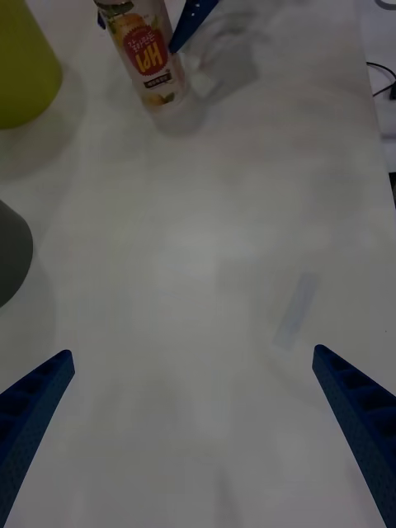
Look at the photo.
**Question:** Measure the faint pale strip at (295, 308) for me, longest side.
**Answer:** Best guess, 8.2cm.

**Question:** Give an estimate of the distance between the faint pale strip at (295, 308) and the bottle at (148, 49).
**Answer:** Around 32.2cm.

